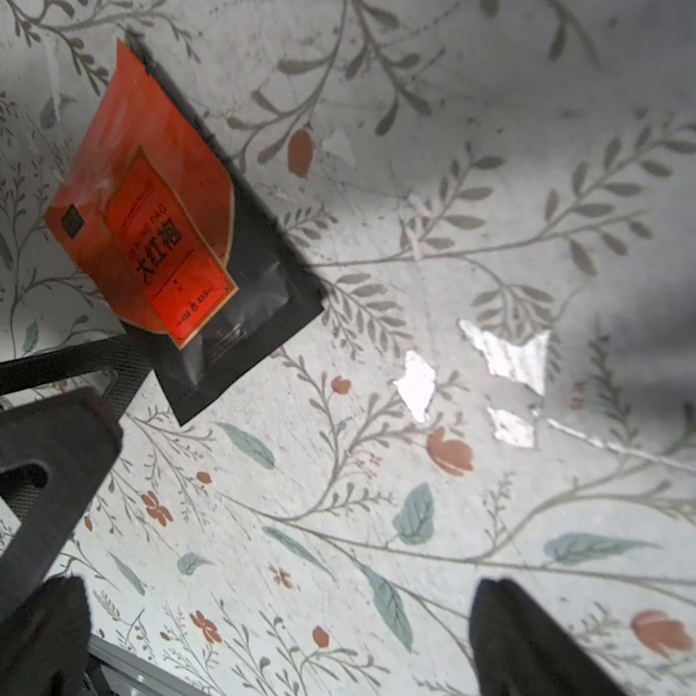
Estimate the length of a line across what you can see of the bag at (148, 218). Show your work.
Actual size ≈ 8.9 cm
Opposite edges: (86, 134), (256, 363)
Size in the image = √((256 − 86)² + (363 − 134)²) = 285 px
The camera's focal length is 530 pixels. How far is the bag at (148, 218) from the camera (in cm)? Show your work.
Depth = focal length × actual size / size in the image = 530 × 8.9 / 285 = 16.6 cm
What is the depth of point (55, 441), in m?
0.114
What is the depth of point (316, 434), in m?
0.165
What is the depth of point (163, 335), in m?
0.186
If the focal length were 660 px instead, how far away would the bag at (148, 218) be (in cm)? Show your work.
Depth = focal length × actual size / size in the image = 660 × 8.9 / 285 = 20.6 cm
